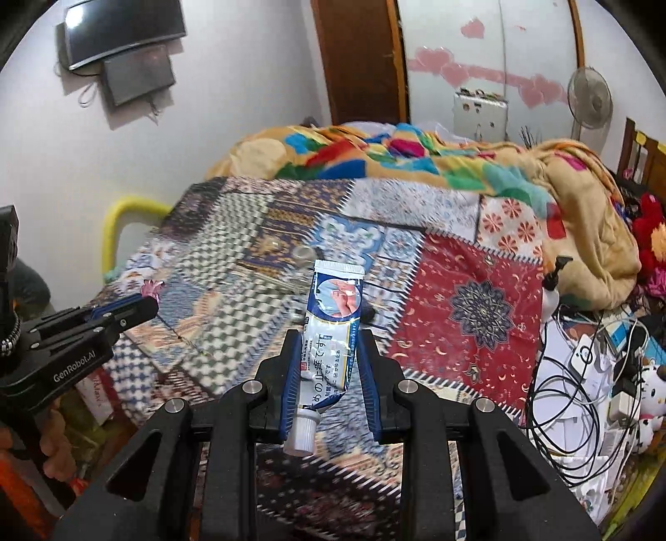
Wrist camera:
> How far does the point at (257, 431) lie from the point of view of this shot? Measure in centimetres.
6.3
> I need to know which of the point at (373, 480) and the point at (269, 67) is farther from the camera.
point at (269, 67)
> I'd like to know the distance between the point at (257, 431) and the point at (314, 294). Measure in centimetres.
7.7
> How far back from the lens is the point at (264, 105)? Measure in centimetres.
167.0
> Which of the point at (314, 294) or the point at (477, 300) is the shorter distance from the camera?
point at (314, 294)
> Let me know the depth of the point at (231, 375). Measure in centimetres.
31.5
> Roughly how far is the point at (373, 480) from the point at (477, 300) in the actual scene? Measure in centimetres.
28.4
